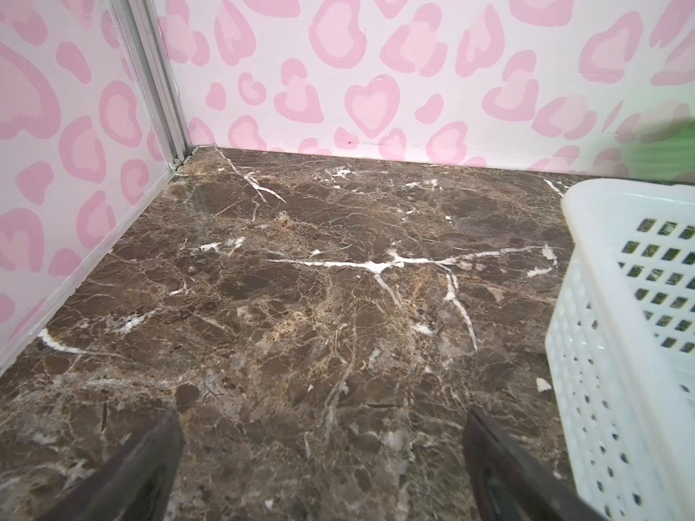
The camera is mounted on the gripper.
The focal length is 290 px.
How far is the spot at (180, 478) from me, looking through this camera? 15.3 centimetres
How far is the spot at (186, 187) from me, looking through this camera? 33.7 centimetres
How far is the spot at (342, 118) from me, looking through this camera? 41.7 centimetres
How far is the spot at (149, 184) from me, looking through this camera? 39.8 centimetres
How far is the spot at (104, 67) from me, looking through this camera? 30.9 centimetres
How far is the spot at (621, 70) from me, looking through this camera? 37.9 centimetres
